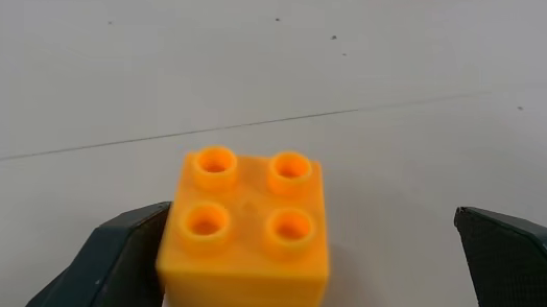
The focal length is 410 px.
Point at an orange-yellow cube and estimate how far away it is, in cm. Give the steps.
Position in the image: (244, 254)
Edge pixels: (159, 246), (328, 256)
Size in pixels = √((328 - 159)² + (256 - 246)²) = 169 px
Real size ≈ 3.3 cm
Depth = focal length × real size / size in pixels = 410 × 3.3 / 169 = 8.0 cm
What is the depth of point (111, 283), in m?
0.06
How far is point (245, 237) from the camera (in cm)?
8.4
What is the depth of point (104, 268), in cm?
6.4
